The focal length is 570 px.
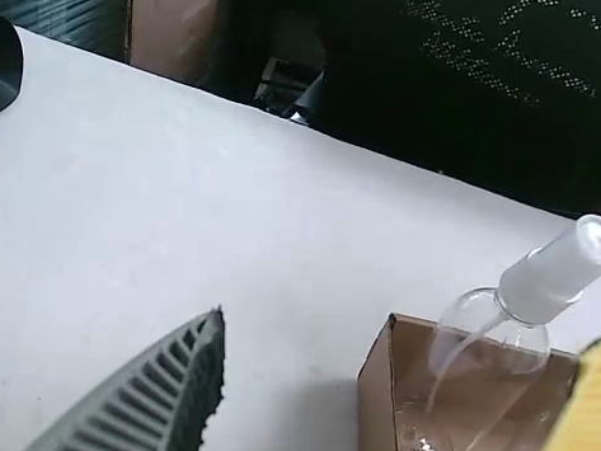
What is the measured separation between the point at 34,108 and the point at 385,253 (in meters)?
0.298

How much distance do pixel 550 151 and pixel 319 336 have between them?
0.406 m

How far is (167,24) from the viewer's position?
135.5 cm

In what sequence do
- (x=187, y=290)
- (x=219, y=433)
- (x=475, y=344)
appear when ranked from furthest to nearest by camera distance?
(x=187, y=290), (x=219, y=433), (x=475, y=344)

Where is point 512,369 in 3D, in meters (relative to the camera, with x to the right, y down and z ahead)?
(0.081, 0.055, 0.228)

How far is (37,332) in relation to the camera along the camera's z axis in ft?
0.965

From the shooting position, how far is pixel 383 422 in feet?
0.836

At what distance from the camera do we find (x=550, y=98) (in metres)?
0.577

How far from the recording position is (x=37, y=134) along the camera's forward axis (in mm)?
422

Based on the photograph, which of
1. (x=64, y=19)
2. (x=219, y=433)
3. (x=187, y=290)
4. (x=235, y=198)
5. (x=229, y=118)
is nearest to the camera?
(x=219, y=433)

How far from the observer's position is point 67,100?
46.7 centimetres

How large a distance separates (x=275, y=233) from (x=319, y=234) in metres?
0.034

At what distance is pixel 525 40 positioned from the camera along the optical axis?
538 millimetres

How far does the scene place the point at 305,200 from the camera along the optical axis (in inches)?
17.61

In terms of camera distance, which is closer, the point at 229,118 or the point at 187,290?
the point at 187,290

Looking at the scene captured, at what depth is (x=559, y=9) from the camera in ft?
1.635

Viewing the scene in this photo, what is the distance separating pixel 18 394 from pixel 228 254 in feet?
0.496

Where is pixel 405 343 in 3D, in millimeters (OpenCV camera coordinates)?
(50, 56, 281)

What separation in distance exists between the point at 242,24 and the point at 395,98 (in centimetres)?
138.5

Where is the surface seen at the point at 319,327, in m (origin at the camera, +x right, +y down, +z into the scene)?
(0.011, 0.061, 0.350)

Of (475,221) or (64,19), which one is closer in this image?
(475,221)

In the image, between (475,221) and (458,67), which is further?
(458,67)

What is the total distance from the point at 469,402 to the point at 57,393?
0.189 metres
